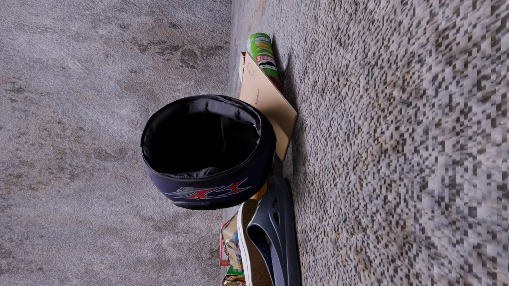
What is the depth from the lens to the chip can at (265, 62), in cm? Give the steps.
Edges: (265, 33), (279, 90)
True size across the line of sight ≈ 15.0 cm
Size in the image = √((279 - 265)² + (90 - 33)²) = 59 px
Focal length ≈ 360 px
Distance from the camera = focal length · true size / size in the image = 360 · 15.0 / 59 = 91.5 cm
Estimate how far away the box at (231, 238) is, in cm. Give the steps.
Edges: (235, 213), (241, 272)
True size across the line of sight ≈ 16.3 cm
Size in the image = √((241 - 235)² + (272 - 213)²) = 59 px
Distance from the camera = focal length · true size / size in the image = 360 · 16.3 / 59 = 99.5 cm
